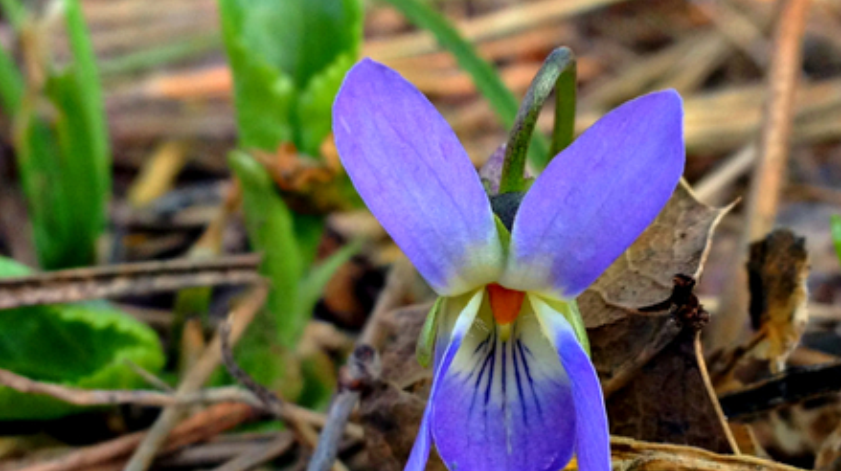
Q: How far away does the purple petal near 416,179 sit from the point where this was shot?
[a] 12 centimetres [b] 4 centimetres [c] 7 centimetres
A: c
